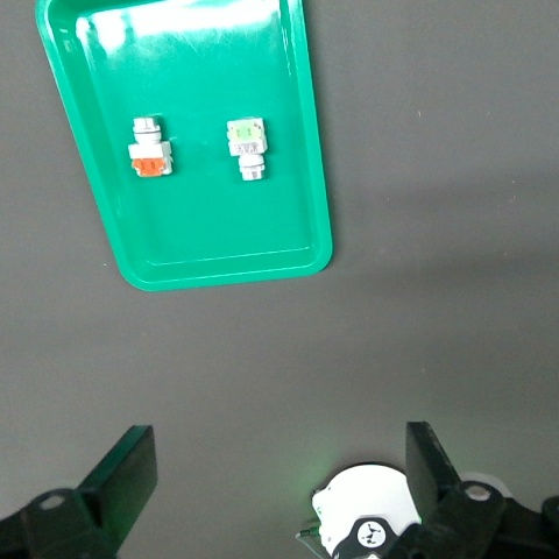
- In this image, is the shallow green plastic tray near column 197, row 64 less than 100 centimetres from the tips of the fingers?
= Yes
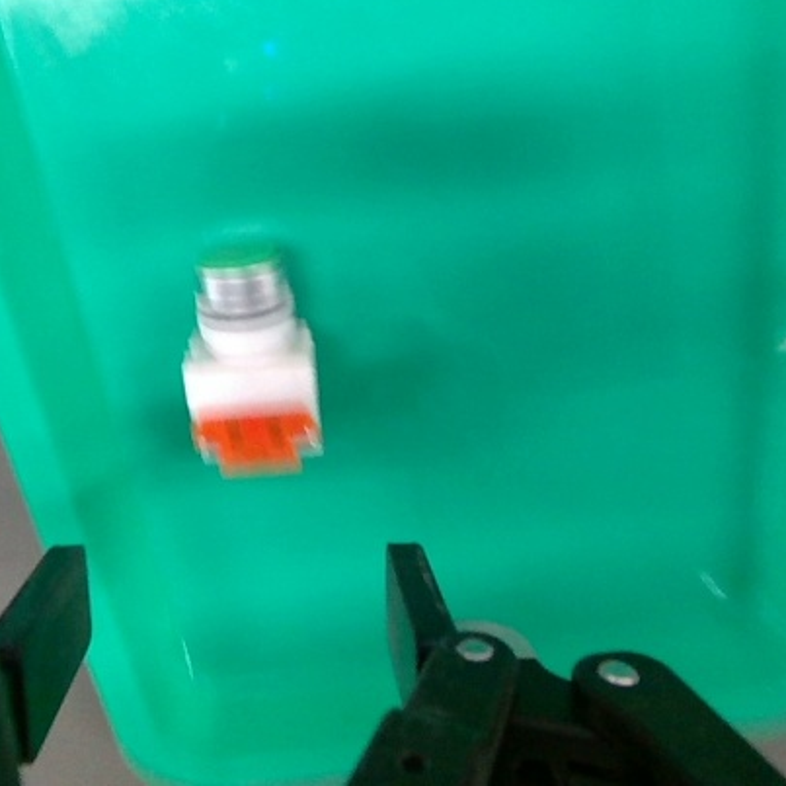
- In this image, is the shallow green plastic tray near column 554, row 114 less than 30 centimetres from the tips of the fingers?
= Yes
